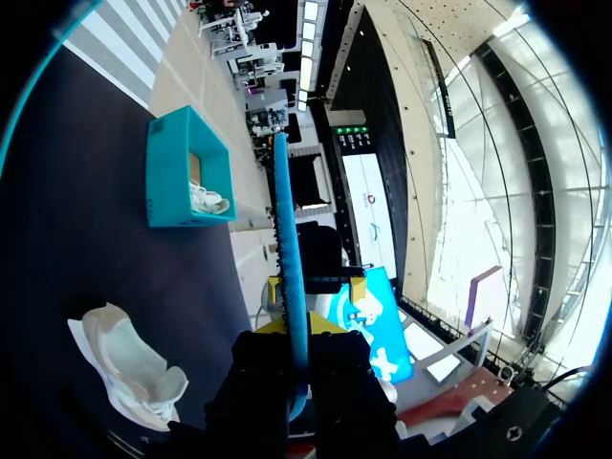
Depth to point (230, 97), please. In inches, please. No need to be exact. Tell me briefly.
Point (230, 97) appears at a camera distance of 168 in.
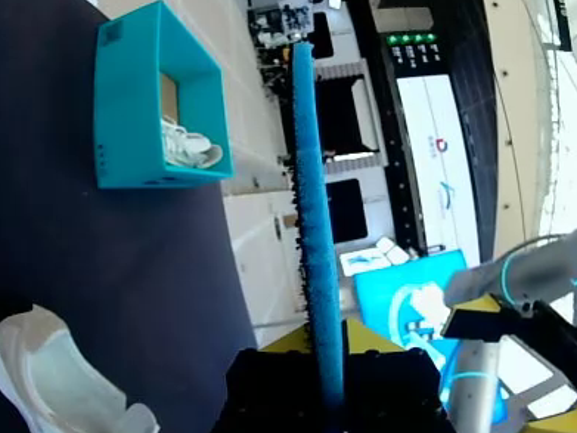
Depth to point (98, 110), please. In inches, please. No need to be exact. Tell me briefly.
Point (98, 110) appears at a camera distance of 17 in.
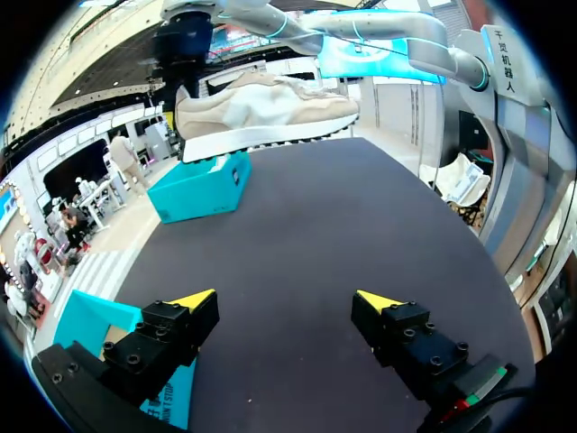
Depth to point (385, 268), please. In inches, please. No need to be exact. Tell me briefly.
Point (385, 268) appears at a camera distance of 13 in.
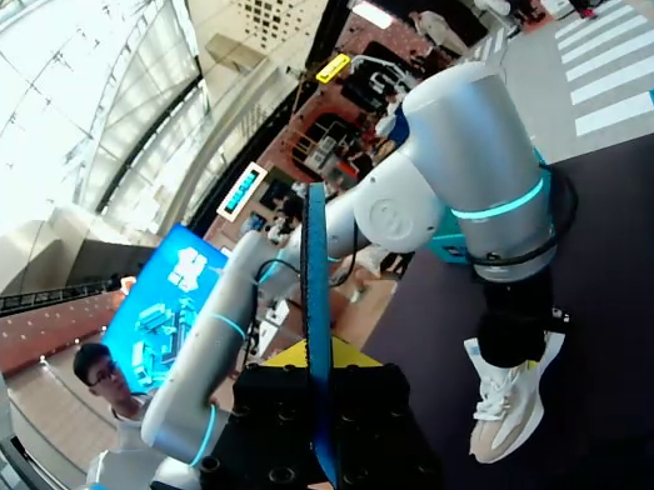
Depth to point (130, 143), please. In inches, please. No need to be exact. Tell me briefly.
Point (130, 143) appears at a camera distance of 166 in.
